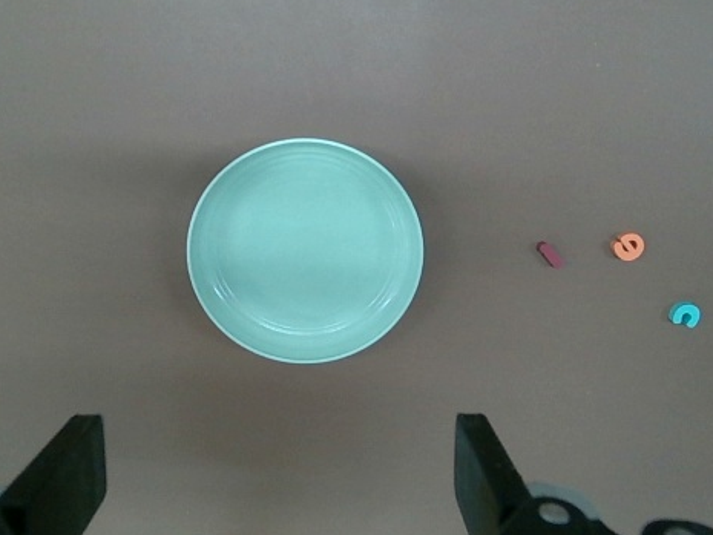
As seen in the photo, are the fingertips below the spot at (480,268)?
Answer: yes
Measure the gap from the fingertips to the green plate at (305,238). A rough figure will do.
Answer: approximately 355mm
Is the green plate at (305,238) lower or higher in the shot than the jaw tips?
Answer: higher
